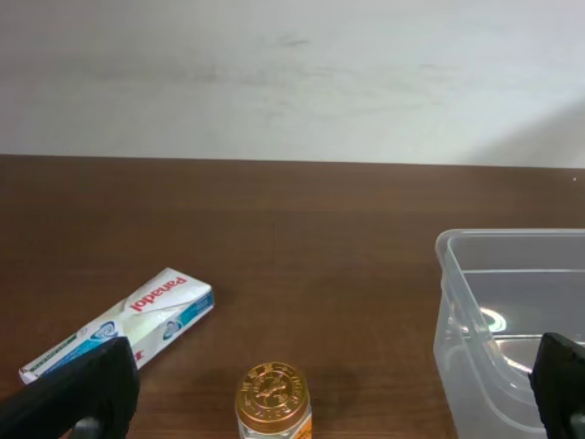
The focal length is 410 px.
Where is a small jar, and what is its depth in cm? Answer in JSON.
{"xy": [275, 413], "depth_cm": 21.5}
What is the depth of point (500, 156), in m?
0.652
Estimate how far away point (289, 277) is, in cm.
39.2
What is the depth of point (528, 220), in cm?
51.0
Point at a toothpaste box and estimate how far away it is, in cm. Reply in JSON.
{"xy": [170, 301], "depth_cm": 31.4}
